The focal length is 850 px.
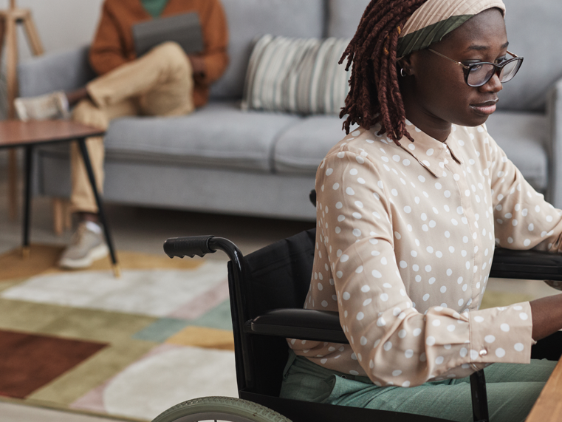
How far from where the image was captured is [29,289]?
9.85 ft

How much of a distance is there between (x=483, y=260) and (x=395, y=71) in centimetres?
29

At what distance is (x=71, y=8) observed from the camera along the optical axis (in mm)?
4444

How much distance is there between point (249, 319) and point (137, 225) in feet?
8.81

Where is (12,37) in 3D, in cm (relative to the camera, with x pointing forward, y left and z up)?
(386, 117, 76)

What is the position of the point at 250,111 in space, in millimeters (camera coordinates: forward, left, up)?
(3587, 125, 414)

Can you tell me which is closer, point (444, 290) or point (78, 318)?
point (444, 290)

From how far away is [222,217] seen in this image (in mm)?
3778

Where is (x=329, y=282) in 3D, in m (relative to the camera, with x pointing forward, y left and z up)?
(1.12, -0.06, -0.09)

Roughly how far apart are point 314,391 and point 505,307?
335mm

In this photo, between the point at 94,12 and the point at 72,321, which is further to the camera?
the point at 94,12

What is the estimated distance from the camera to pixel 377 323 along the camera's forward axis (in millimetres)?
929

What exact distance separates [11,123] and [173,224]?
0.79 meters

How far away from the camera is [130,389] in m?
2.21

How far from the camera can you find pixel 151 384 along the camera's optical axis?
7.31 feet

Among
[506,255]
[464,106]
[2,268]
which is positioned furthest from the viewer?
[2,268]

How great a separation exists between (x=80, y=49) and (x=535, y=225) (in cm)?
296

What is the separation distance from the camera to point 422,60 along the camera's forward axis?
106 cm

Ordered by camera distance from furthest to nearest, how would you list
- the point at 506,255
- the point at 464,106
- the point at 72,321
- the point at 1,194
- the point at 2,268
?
1. the point at 1,194
2. the point at 2,268
3. the point at 72,321
4. the point at 506,255
5. the point at 464,106

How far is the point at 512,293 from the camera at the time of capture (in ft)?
8.91

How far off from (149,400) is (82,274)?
3.60ft

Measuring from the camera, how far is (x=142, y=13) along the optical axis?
3733 mm

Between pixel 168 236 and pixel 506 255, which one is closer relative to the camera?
pixel 506 255
